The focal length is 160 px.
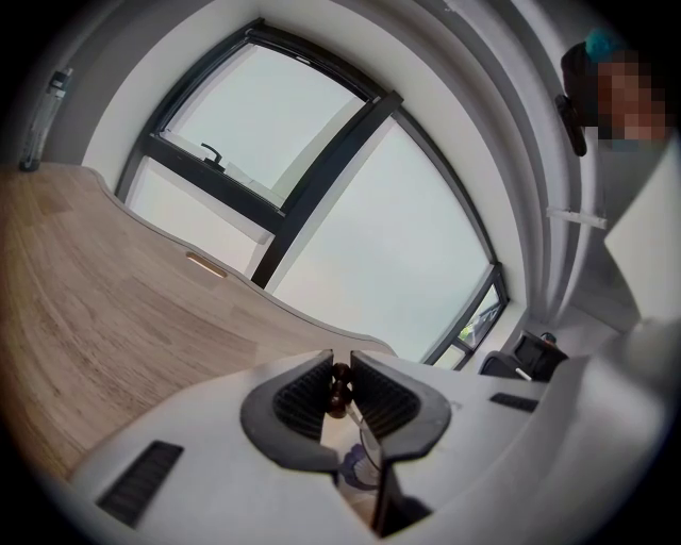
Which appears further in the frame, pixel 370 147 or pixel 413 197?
pixel 413 197

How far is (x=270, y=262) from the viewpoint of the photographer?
2.177ft

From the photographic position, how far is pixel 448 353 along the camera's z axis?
5.103 feet

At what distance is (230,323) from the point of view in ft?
0.787

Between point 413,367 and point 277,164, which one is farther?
point 277,164

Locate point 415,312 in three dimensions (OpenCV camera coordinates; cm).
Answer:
(57.5, 30.9, 114.4)

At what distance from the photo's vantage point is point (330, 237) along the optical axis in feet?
2.641

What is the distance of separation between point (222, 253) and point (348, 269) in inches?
25.59

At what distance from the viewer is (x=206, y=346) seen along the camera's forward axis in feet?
0.566

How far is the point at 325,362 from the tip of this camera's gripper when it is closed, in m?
0.031

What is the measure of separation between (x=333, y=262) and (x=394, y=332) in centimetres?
74.4

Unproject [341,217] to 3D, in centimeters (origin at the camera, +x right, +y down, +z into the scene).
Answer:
(0.4, -27.5, 78.6)

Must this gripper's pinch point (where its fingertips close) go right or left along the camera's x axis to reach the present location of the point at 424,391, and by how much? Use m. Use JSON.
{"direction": "right", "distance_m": 0.023}

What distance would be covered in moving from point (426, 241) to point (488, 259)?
3.086 ft

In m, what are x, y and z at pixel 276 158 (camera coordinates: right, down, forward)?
(-0.292, -0.521, 0.616)

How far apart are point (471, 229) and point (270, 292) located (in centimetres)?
151.8

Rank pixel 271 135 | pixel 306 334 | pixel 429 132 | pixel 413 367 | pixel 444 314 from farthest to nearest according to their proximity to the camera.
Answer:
pixel 444 314 > pixel 429 132 > pixel 271 135 > pixel 306 334 > pixel 413 367

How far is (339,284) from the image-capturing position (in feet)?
2.954

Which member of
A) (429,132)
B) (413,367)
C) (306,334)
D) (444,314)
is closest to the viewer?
(413,367)

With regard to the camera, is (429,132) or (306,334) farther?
(429,132)

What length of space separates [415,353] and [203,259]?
5.436 feet

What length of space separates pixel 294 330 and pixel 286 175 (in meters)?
0.673

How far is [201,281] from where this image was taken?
27.1 centimetres

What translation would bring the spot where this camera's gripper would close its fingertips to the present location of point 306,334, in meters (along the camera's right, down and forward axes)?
(-0.085, 0.093, 0.246)

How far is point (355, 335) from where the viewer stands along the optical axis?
1.677ft

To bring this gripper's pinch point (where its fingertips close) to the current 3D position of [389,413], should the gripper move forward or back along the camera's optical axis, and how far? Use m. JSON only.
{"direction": "back", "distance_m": 0.052}

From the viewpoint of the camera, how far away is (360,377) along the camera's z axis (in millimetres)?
82
